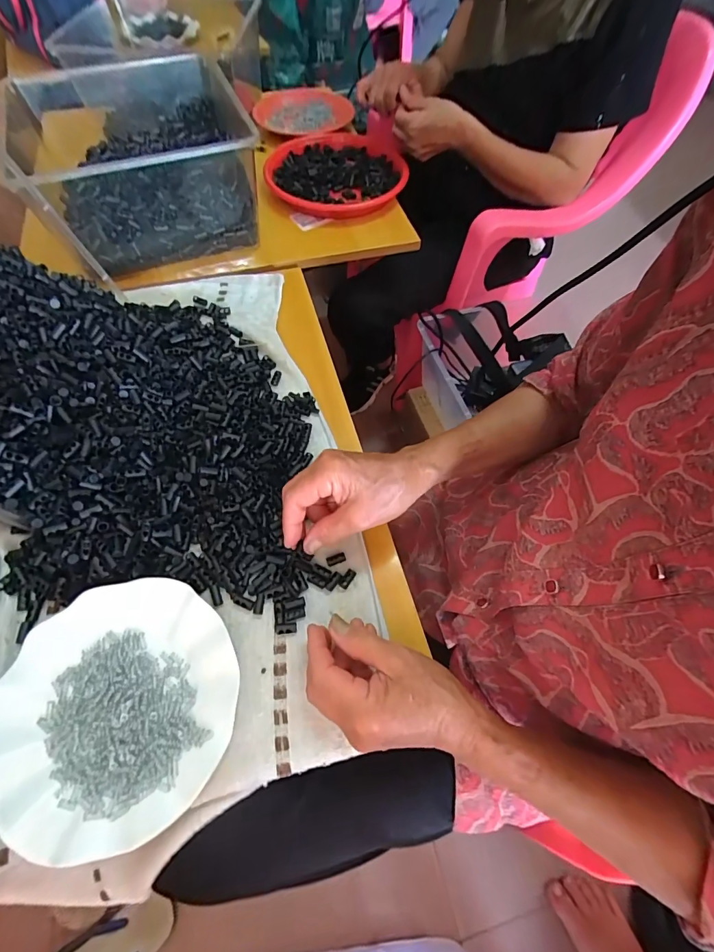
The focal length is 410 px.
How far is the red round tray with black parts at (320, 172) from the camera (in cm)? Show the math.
Opposite edges: (267, 184), (408, 168)
Real size: about 25.5 cm
Size in pixels = sqrt((408 - 267)^2 + (184 - 168)^2) = 142 px
Distance from the camera = focal length * real size / size in pixels = 410 * 25.5 / 142 = 73.6 cm
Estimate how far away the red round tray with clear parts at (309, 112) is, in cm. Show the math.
Opposite edges: (252, 117), (353, 105)
Real size: about 21.8 cm
Size in pixels = sqrt((353 - 252)^2 + (117 - 105)^2) = 102 px
Distance from the camera = focal length * real size / size in pixels = 410 * 21.8 / 102 = 87.6 cm
